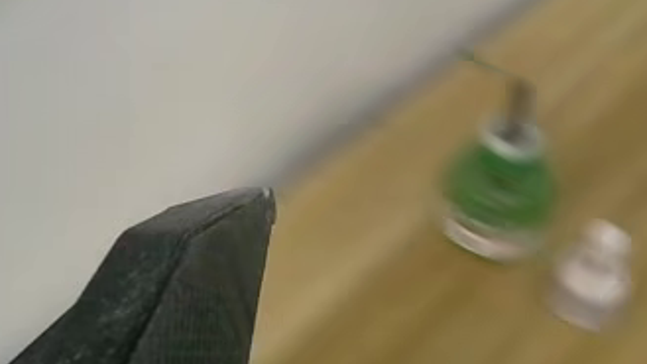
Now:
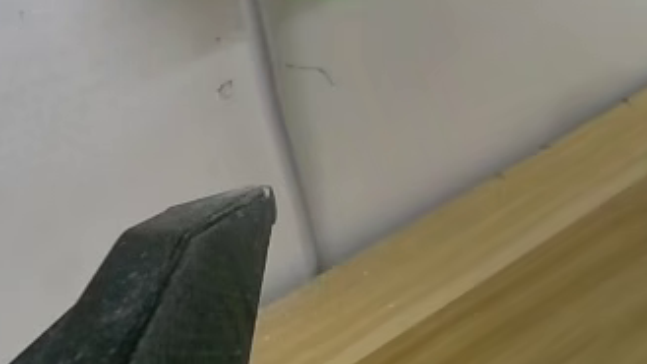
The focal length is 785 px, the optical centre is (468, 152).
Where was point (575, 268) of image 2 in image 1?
out of view
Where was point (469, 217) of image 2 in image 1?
hidden
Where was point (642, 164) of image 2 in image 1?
[404, 212]
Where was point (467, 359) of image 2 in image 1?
out of view
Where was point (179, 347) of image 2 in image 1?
on the gripper
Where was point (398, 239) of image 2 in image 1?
hidden
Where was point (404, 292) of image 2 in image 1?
out of view
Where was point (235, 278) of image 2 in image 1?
on the gripper
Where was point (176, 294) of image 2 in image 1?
on the gripper
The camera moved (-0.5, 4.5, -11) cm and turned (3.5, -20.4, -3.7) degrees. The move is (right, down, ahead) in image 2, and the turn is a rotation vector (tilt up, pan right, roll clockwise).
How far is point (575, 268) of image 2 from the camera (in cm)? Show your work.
Same point in image 1: out of view, so can't triangulate
Depth ≈ 40.5 cm
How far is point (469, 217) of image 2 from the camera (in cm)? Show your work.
Same point in image 1: hidden, so can't triangulate
Depth ≈ 43.1 cm
